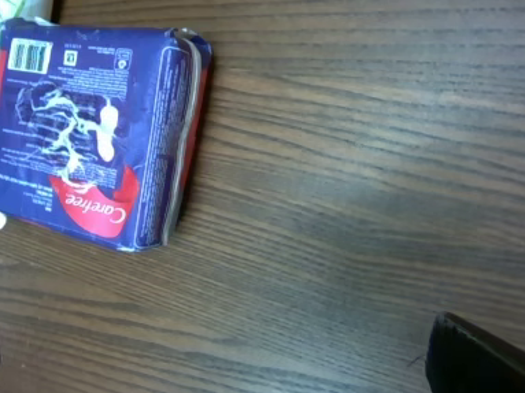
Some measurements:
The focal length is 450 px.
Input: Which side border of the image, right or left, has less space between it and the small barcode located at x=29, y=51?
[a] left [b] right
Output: [a] left
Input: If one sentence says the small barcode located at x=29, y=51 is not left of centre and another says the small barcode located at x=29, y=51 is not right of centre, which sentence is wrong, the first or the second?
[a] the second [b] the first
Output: [b] the first
